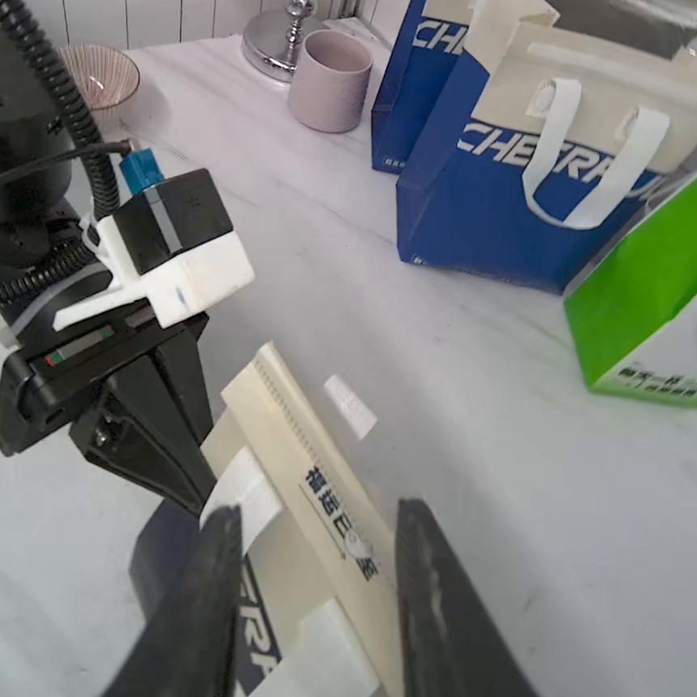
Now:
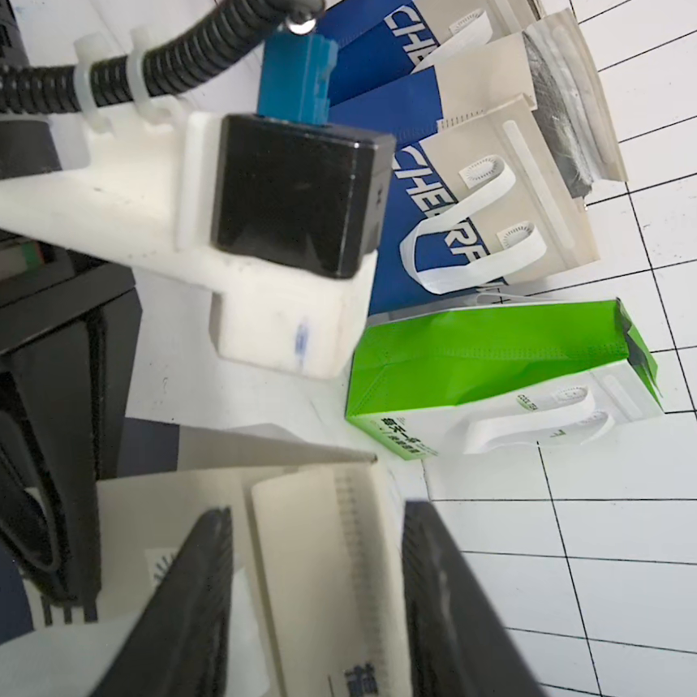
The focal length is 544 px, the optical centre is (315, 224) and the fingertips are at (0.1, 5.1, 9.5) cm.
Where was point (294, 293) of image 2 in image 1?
[166, 274]
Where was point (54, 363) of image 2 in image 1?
[140, 382]
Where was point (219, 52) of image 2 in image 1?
[93, 188]
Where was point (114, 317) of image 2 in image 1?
[168, 350]
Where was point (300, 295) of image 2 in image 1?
[168, 274]
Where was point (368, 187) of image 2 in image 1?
[183, 198]
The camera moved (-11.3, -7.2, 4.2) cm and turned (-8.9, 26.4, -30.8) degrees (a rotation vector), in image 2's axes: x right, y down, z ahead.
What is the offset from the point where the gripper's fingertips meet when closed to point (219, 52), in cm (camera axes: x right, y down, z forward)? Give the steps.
Same point in image 1: (93, 188)
Lens distortion: small
With the camera's turn undone = (93, 188) rotated by (8.9, -26.4, 30.8) degrees = (-198, -169)
Parallax in x = -198 - 219 = -417 px
Pixels from centre = -198 - 315 = -513 px
Depth = (focal length * move right - pixels from centre * move ahead) / parallax = (544 * (-11.3) - (-513) * 4.2) / (-417) = (-6147.2 - (-2154.6)) / (-417) = -3992.6 / (-417) = 9.6 cm
Right of the camera ~ -1.7 cm
Down from the camera ~ -2.8 cm
Offset = (right, down, depth) - fingertips = (-1.7, -2.8, 9.6) - (0.1, 5.1, 9.5) = (-1.8, -7.9, 0.1) cm
Between the fingers? no
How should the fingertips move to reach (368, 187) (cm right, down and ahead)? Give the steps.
Same point in image 1: (183, 198)
Lens distortion: small
With the camera's turn undone = (183, 198) rotated by (8.9, -26.4, 30.8) degrees = (-65, -66)
Parallax in x = -65 - 368 = -433 px
Pixels from centre = -65 - 315 = -380 px
Depth = (focal length * move right - pixels from centre * move ahead) / parallax = (544 * (-11.3) - (-380) * 4.2) / (-433) = (-6147.2 - (-1596)) / (-433) = -4551.2 / (-433) = 10.5 cm
Right of the camera = (x - centre x) * depth / focal length = (368 - 315) * 10.5 / 544 = 1.0 cm
Down from the camera = (y - centre y) * depth / focal length = (187 - 224) * 10.5 / 544 = -0.7 cm
Offset = (right, down, depth) - fingertips = (1.0, -0.7, 10.5) - (0.1, 5.1, 9.5) = (0.9, -5.8, 1.0) cm
Between the fingers? no
